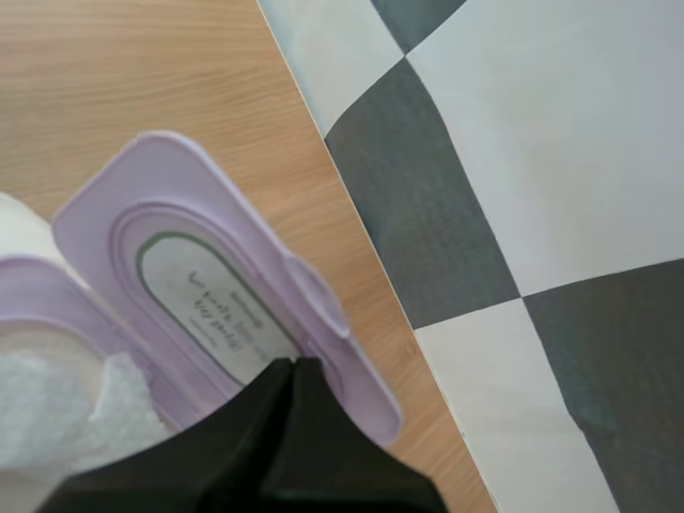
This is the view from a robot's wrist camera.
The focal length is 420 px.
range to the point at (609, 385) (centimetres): 19.4
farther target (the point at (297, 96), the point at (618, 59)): point at (297, 96)
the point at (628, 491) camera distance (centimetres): 20.1
